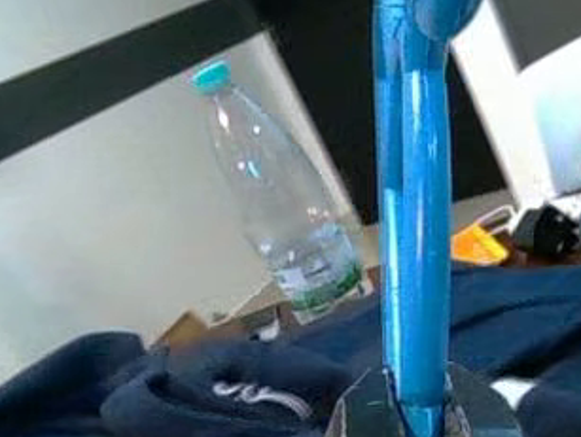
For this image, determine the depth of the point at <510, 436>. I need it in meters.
About 0.081 m

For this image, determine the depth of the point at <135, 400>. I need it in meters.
About 0.300 m

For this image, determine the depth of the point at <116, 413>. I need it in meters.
About 0.303 m

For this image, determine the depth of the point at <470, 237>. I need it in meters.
About 0.756 m

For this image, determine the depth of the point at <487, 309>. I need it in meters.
About 0.390 m

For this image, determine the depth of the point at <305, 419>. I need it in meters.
About 0.295 m

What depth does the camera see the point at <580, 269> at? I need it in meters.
About 0.440 m

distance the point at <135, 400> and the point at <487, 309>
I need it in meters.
About 0.187 m

